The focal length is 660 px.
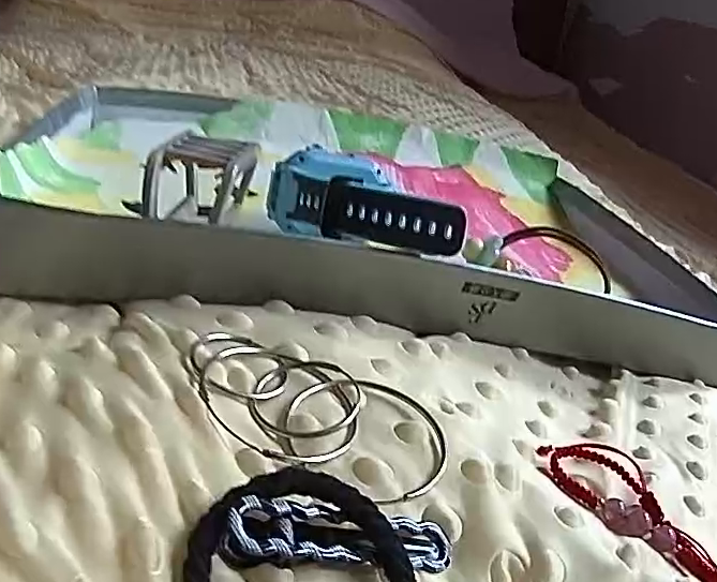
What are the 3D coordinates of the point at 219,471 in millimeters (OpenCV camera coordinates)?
(-32, 41, 146)

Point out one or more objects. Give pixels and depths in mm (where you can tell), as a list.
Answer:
- tray (356,289): 230 mm
- dark cord bracelet (554,247)
- hoops (292,402)

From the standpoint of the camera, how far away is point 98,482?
0.13 m

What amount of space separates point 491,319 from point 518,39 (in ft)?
5.62

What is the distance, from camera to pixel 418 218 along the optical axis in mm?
227

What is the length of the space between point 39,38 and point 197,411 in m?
0.87

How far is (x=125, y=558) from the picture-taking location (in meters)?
0.12

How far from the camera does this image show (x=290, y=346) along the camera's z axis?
200mm

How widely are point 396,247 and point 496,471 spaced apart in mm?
88

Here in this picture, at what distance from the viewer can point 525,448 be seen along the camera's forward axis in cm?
19.5

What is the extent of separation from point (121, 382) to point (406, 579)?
0.09 m

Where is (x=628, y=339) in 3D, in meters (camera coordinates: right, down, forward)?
(0.116, 0.016, 0.268)

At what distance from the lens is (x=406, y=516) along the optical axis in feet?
0.51

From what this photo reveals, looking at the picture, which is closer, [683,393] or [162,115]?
[683,393]

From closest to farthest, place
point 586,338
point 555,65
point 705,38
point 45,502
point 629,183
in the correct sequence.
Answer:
point 45,502 → point 586,338 → point 629,183 → point 705,38 → point 555,65

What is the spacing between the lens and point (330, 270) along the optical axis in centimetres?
22.3

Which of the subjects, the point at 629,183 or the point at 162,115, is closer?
the point at 162,115

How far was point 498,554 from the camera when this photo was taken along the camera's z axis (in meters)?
0.15
